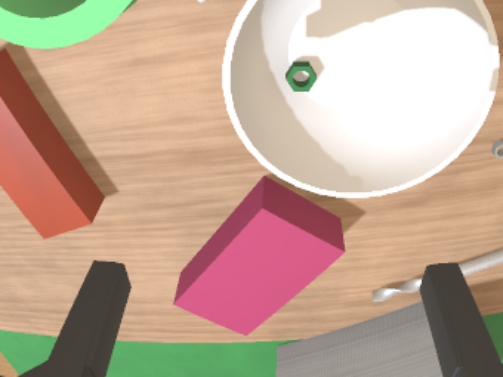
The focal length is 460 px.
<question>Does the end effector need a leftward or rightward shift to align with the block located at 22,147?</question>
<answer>Left, as far as I can tell.</answer>
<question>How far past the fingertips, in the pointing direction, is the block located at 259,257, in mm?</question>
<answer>99 mm.</answer>
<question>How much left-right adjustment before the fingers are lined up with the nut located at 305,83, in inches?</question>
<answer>0.6 in right, approximately.</answer>
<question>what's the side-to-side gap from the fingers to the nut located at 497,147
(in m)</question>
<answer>Close to 0.127 m right.</answer>
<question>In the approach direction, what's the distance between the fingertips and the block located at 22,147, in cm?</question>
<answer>About 10.5 cm along the axis.</answer>
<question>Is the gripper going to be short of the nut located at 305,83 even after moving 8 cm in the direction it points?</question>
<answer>Yes.</answer>
